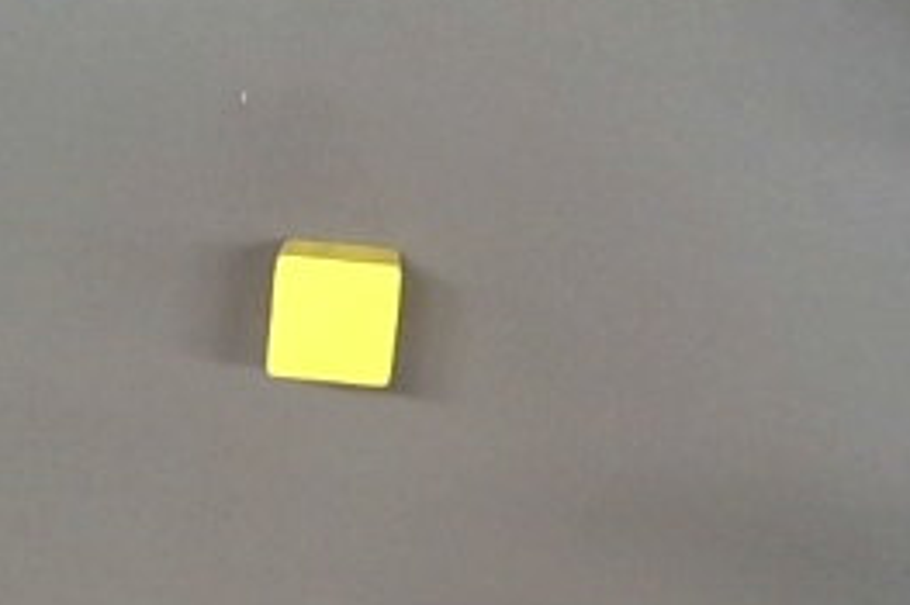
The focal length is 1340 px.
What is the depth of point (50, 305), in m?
0.573
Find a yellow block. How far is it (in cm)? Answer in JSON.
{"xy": [333, 309], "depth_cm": 52.7}
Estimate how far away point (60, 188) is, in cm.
56.2
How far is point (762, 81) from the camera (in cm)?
55.4
